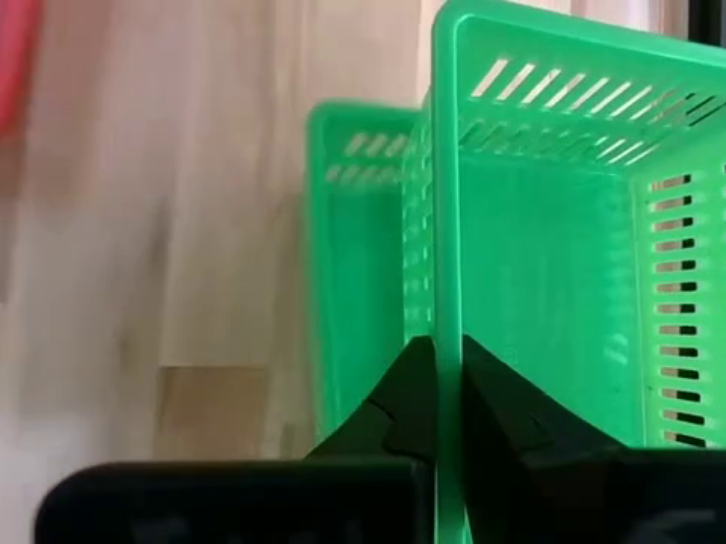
### At which pixel can you see a green basket, and how far away, in cm? Not visible? Then just say "null".
(613, 259), 17.6cm

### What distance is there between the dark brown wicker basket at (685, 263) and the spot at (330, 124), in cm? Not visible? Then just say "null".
null

